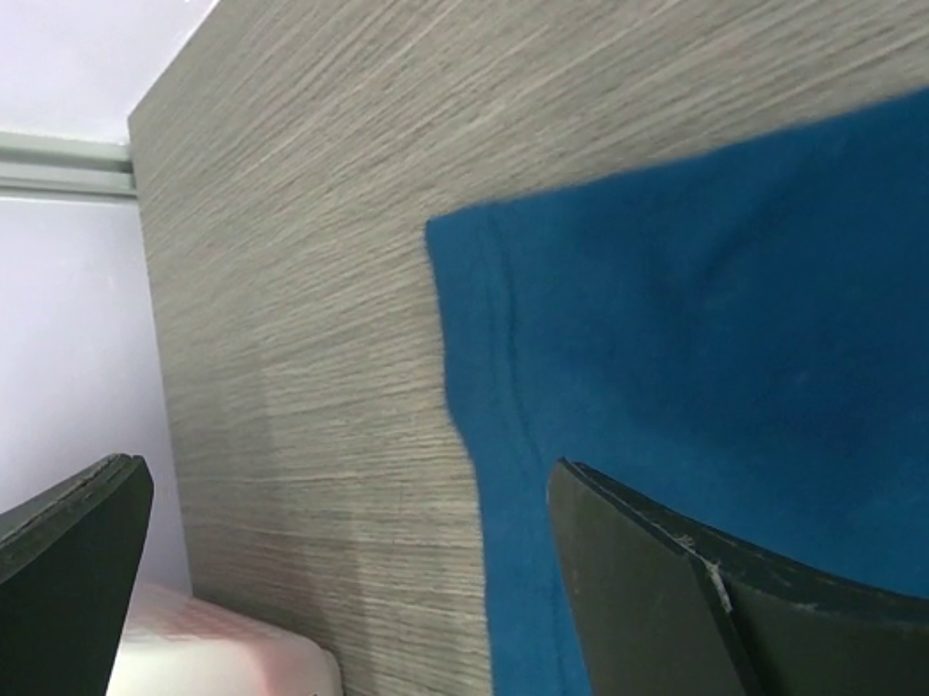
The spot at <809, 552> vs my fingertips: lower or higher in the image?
lower

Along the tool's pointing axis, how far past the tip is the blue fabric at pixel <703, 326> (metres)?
0.027 metres

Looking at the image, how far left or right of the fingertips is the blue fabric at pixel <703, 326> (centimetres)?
7.9 centimetres to the right

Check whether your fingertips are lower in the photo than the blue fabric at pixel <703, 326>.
yes

